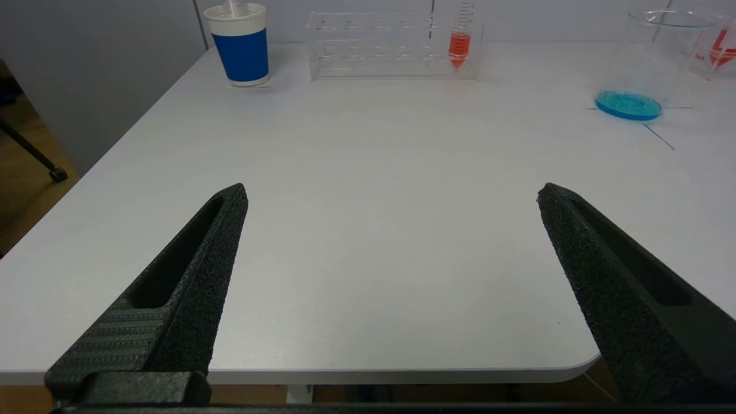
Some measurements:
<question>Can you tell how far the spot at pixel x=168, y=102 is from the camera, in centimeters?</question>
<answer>Around 49.2 centimeters</answer>
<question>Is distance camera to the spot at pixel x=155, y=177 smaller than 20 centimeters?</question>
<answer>Nope</answer>
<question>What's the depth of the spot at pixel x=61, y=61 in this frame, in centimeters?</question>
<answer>Around 73.6 centimeters</answer>
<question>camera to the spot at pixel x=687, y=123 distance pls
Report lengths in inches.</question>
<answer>Around 16.8 inches</answer>
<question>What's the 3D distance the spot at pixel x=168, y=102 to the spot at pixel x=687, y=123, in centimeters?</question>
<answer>Around 64.2 centimeters</answer>
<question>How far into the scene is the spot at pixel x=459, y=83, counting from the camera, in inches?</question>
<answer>Around 20.5 inches</answer>
